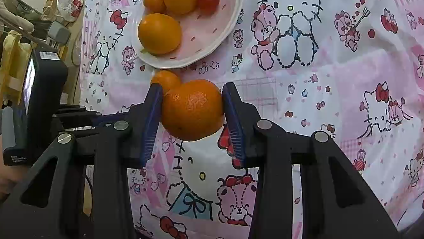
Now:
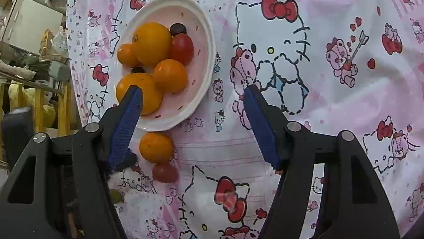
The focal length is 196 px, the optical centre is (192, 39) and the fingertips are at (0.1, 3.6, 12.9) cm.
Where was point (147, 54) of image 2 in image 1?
[174, 0]
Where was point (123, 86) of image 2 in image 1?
[146, 22]
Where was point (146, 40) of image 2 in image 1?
out of view
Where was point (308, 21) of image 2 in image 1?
out of view
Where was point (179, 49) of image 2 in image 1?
out of view
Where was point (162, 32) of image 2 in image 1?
out of view
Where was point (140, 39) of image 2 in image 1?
out of view
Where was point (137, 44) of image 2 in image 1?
out of view
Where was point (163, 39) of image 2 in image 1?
out of view
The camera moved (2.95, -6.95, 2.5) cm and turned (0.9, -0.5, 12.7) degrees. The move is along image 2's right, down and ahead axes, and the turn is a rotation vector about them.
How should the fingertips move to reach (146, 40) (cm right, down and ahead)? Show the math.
Same point in image 1: out of view, so can't triangulate
Estimated depth ≈ 25.4 cm
Right of the camera = (x - centre x) × depth / focal length = (146 - 192) × 25.4 / 196 = -6.0 cm
Down from the camera = (y - centre y) × depth / focal length = (40 - 39) × 25.4 / 196 = 0.1 cm
From the fingertips = (right, down, depth) - fingertips = (-6.0, 0.1, 25.4) - (0.1, 3.6, 12.9) = (-6.1, -3.5, 12.5) cm
Between the fingers? no
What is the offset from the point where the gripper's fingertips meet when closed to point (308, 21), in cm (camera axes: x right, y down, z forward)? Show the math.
Same point in image 1: out of view, so can't triangulate
Estimated depth ≈ 16.9 cm
Right of the camera ≈ 11.6 cm
Down from the camera ≈ -1.8 cm
From the fingertips = (right, down, depth) - fingertips = (11.6, -1.8, 16.9) - (0.1, 3.6, 12.9) = (11.5, -5.4, 4.0) cm
Between the fingers? no
